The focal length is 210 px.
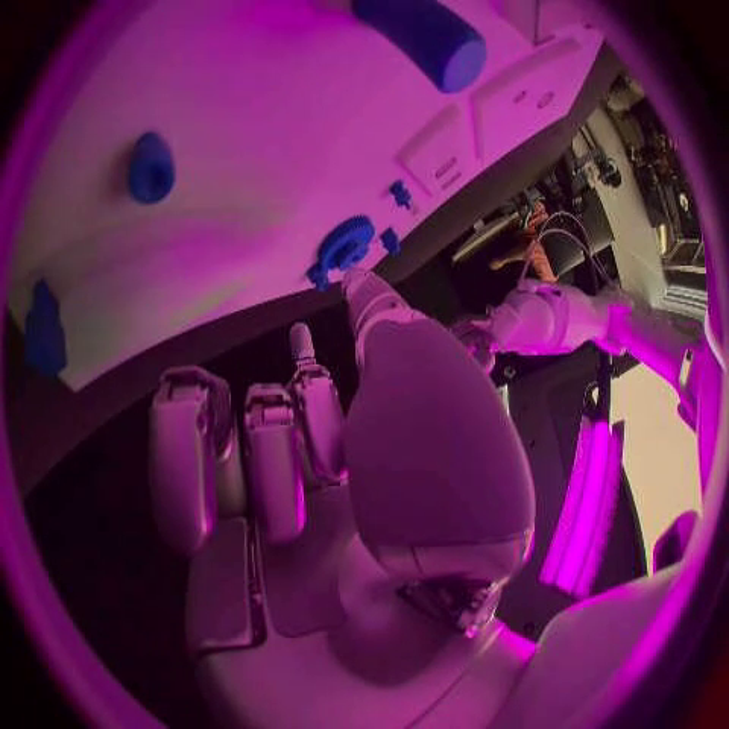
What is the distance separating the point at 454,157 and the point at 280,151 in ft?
0.496

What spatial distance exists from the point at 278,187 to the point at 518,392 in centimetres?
315.7

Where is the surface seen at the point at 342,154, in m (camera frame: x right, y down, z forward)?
(-0.009, -0.094, 0.091)

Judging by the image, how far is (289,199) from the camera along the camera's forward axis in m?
0.101

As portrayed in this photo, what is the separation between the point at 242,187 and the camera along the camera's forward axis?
0.072 metres

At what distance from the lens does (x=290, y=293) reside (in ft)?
0.772

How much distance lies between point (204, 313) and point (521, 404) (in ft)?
9.820

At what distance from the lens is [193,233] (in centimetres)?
7.3

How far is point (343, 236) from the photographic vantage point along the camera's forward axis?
0.530 ft

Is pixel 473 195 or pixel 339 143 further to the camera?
pixel 473 195

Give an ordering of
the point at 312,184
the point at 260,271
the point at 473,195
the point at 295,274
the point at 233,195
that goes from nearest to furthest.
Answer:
1. the point at 233,195
2. the point at 312,184
3. the point at 260,271
4. the point at 295,274
5. the point at 473,195

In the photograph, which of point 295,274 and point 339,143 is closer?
point 339,143

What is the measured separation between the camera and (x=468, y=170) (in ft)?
0.548

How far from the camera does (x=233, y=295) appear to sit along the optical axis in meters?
0.149

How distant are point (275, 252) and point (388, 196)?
107mm

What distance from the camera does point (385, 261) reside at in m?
0.365

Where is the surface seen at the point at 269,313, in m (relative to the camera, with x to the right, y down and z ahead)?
(-0.114, -0.052, 0.245)

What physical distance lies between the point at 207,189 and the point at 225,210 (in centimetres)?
1.8

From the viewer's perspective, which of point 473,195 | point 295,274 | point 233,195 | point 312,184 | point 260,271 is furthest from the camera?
point 473,195

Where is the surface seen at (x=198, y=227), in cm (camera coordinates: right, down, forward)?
(-7.8, -5.4, 7.3)

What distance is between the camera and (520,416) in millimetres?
1995

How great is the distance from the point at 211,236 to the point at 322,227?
8.9 centimetres

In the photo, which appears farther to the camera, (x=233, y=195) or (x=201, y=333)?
(x=201, y=333)
